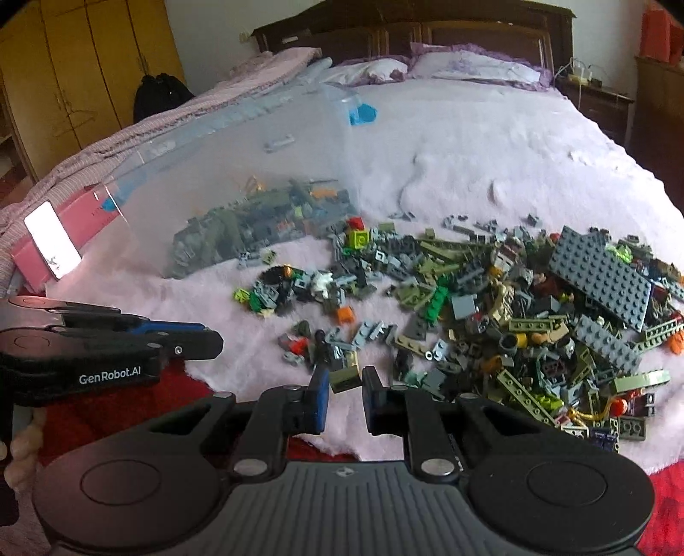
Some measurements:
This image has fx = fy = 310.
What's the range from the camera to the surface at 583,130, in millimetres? Approximately 567 mm
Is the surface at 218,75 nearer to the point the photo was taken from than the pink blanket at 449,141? No
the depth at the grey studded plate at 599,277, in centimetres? Approximately 18.8 cm
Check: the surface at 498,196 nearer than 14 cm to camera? No
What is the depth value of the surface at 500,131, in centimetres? Approximately 55.8 cm
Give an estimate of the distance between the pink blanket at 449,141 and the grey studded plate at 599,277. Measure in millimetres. Approximately 433 mm
